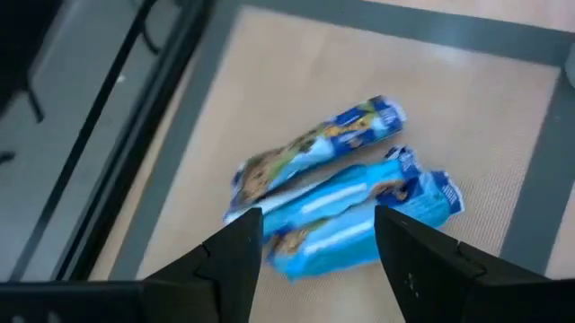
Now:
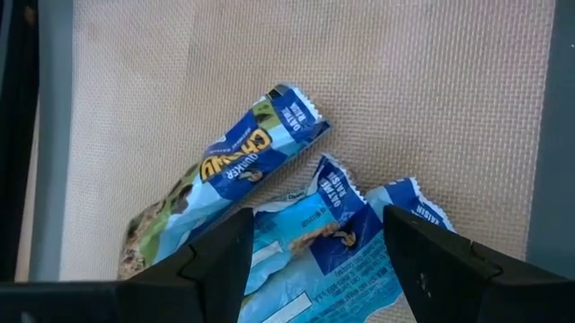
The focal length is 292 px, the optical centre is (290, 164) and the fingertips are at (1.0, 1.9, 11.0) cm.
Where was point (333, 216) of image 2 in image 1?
[402, 175]
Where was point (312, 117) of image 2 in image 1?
[400, 118]
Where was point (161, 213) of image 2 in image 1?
[291, 151]
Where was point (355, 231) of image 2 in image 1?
[408, 191]
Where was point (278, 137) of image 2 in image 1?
[376, 125]
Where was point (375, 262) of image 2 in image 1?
[419, 209]
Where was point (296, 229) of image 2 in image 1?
[378, 178]
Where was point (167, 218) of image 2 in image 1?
[295, 155]
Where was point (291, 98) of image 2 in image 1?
[388, 104]
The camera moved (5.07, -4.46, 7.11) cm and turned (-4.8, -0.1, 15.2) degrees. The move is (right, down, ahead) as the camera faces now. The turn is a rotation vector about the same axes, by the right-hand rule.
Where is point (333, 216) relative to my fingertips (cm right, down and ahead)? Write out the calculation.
Match in image 1: (402, 175)
Lens distortion: small
Corrected for the turn = (402, 175) rotated by (4.8, 0.1, -15.2) degrees = (399, 121)
Disparity in y = 121 - 216 = -95 px
Pixels from centre = 121 - 164 = -43 px
Depth = (focal length * move down - pixels from centre * move ahead) / disparity = (292 * (-4.46) - (-43) * 7.11) / (-95) = (-1302.32 - (-305.73)) / (-95) = -996.59 / (-95) = 10.5 cm
Right of the camera = (x - centre x) * depth / focal length = (333 - 290) * 10.5 / 292 = 1.5 cm
Down from the camera = (y - centre y) * depth / focal length = (216 - 164) * 10.5 / 292 = 1.9 cm
Offset = (right, down, depth) - fingertips = (1.5, 1.9, 10.5) - (1.0, 1.9, 11.0) = (0.5, 0.0, -0.5) cm
Between the fingers? yes
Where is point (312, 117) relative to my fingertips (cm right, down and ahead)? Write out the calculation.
Match in image 1: (400, 118)
Lens distortion: small
Corrected for the turn = (400, 118) rotated by (4.8, 0.1, -15.2) degrees = (383, 65)
Disparity in x = 383 - 312 = 71 px
Pixels from centre = 383 - 290 = 93 px
Depth = (focal length * move right - pixels from centre * move ahead) / disparity = (292 * 5.07 - 93 * 7.11) / 71 = (1480.44 - 661.23) / 71 = 819.21 / 71 = 11.5 cm
Right of the camera = (x - centre x) * depth / focal length = (312 - 290) * 11.5 / 292 = 0.9 cm
Down from the camera = (y - centre y) * depth / focal length = (117 - 164) * 11.5 / 292 = -1.9 cm
Offset = (right, down, depth) - fingertips = (0.9, -1.9, 11.5) - (1.0, 1.9, 11.0) = (-0.1, -3.8, 0.5) cm
Between the fingers? no
